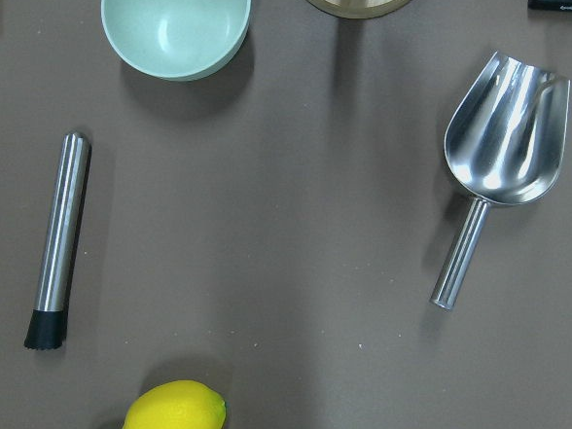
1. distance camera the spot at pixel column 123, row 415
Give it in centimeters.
It's about 43.4 cm away.
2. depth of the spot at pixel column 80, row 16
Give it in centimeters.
Roughly 46.5 cm from the viewpoint.
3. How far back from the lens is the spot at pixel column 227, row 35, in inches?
Somewhere near 17.1 in.
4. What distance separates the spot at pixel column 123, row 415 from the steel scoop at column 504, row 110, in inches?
Around 17.8 in, point to point.
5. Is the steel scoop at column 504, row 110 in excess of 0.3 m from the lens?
Yes.
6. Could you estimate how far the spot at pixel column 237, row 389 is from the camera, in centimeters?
About 42.4 cm from the camera.
